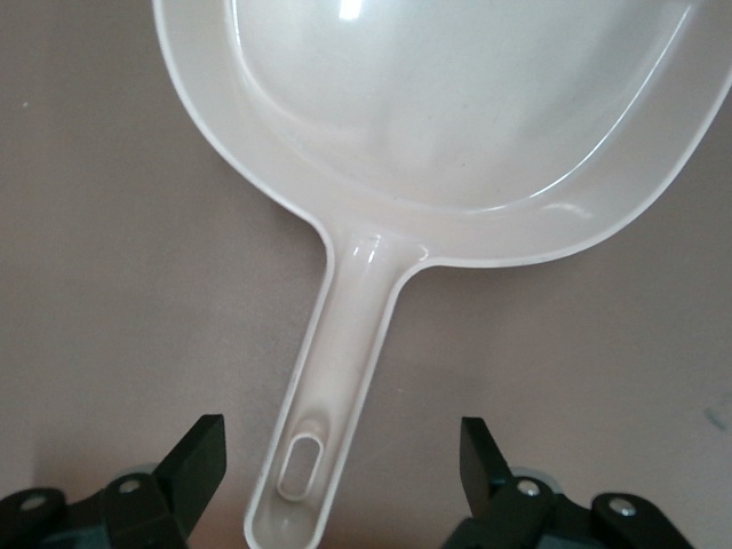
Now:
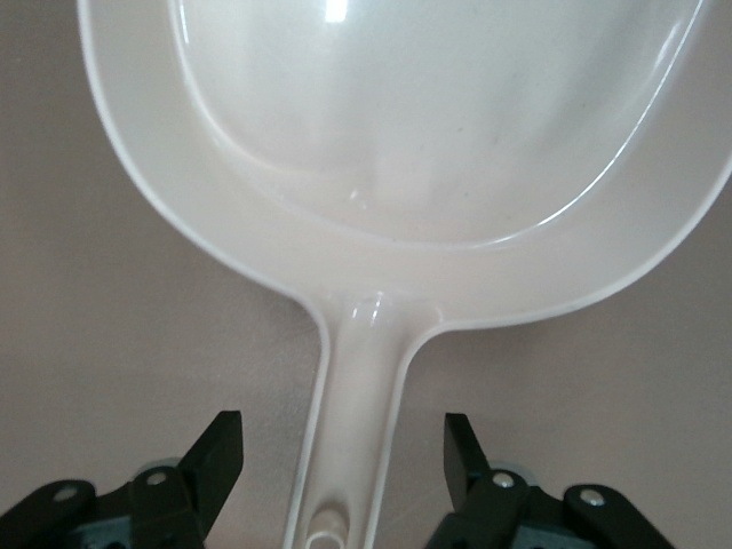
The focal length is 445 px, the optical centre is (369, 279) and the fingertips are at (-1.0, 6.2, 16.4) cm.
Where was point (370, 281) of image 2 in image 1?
[371, 225]
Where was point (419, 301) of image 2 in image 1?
[411, 243]
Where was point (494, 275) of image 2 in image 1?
[480, 234]
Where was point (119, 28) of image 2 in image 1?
out of view
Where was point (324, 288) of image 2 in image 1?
[333, 222]
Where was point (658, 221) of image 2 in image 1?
[622, 199]
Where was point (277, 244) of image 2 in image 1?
[294, 181]
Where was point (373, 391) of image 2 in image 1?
[366, 315]
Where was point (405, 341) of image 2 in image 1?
[397, 274]
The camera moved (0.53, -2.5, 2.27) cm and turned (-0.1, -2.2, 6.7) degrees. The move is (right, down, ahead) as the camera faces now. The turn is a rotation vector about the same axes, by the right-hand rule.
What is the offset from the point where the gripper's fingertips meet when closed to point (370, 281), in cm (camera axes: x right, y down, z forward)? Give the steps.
Match in image 1: (371, 225)
Lens distortion: small
With the camera's turn undone = (371, 225) rotated by (0.1, 2.2, -6.7) degrees = (382, 223)
Parallax in y = 223 - 281 = -58 px
Pixels from centre = 223 - 279 = -56 px
Depth = (focal length · move down - pixels from centre · move ahead) / parallax = (445 · (-2.5) - (-56) · 2.27) / (-58) = (-1112.5 - (-127.12)) / (-58) = -985.38 / (-58) = 17.0 cm
Right of the camera = (x - centre x) · depth / focal length = (370 - 369) · 17.0 / 445 = 0.0 cm
Down from the camera = (y - centre y) · depth / focal length = (281 - 279) · 17.0 / 445 = 0.1 cm
From the fingertips = (right, down, depth) - fingertips = (0.0, 0.1, 17.0) - (-1.0, 6.2, 16.4) = (1.0, -6.1, 0.6) cm
Between the fingers? no
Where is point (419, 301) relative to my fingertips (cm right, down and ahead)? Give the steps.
Match in image 1: (411, 243)
Lens distortion: small
With the camera's turn undone = (411, 243) rotated by (0.1, 2.2, -6.7) degrees = (424, 236)
Parallax in y = 236 - 301 = -65 px
Pixels from centre = 236 - 279 = -43 px
Depth = (focal length · move down - pixels from centre · move ahead) / parallax = (445 · (-2.5) - (-43) · 2.27) / (-65) = (-1112.5 - (-97.61)) / (-65) = -1014.89 / (-65) = 15.6 cm
Right of the camera = (x - centre x) · depth / focal length = (419 - 369) · 15.6 / 445 = 1.8 cm
Down from the camera = (y - centre y) · depth / focal length = (301 - 279) · 15.6 / 445 = 0.8 cm
From the fingertips = (right, down, depth) - fingertips = (1.8, 0.8, 15.6) - (-1.0, 6.2, 16.4) = (2.8, -5.4, -0.8) cm
Between the fingers? no
